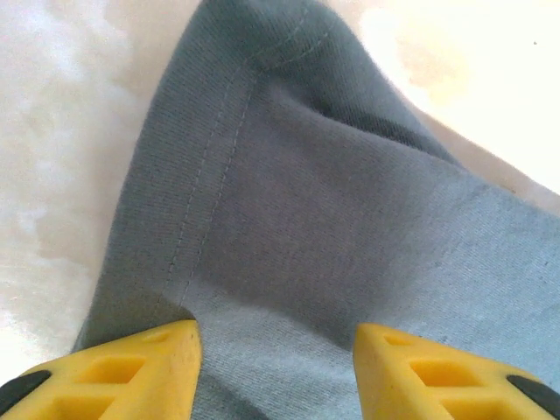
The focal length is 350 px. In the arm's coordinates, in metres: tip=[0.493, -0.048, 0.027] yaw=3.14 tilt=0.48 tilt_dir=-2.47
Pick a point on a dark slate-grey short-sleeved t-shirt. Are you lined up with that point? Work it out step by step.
Dark slate-grey short-sleeved t-shirt: at (350, 245)
Going straight down, the gripper lands at: (271, 331)
Offset right in the image: about 0.024 m
Offset up in the image: about 0.023 m
Image right, in the arm's axes = (cos(yaw), sin(yaw)) = (cos(3.14), sin(3.14)) = (-1.000, 0.002)
Image up, in the arm's axes = (-sin(yaw), cos(yaw)) = (-0.002, -1.000)
Move = offset right * image right + offset up * image up = 0.024 * (-1.000, 0.002) + 0.023 * (-0.002, -1.000) = (-0.024, -0.023) m
New position = tip + move = (0.493, -0.048) + (-0.024, -0.023) = (0.469, -0.071) m
Length of the move = sqrt((-0.024)^2 + (-0.023)^2) = 0.033 m
Lined up (within 0.02 m)? 0.033 >= 0.02, so no
